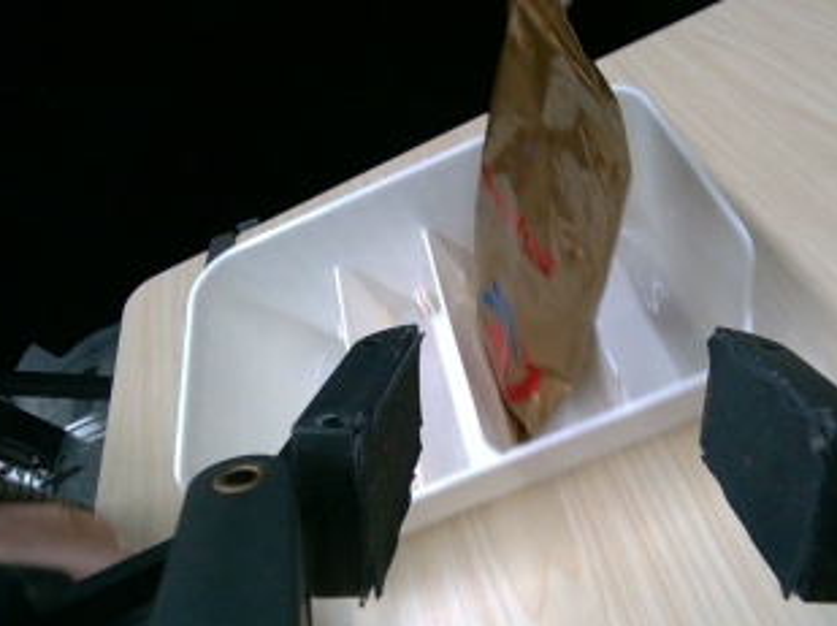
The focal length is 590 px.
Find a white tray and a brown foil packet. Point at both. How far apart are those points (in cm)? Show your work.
White tray: at (361, 269), depth: about 32.1 cm
Brown foil packet: at (556, 155), depth: about 19.8 cm
Difference across the image: about 9.9 cm
Depth difference = 32.1 - 19.8 = 12.3 cm
Straight-line distance = sqrt(difference across the image^2 + depth difference^2) = sqrt(9.9^2 + 12.3^2) = 15.8 cm
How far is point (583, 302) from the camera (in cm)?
21.9
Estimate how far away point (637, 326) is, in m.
0.310
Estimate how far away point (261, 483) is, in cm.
6.6
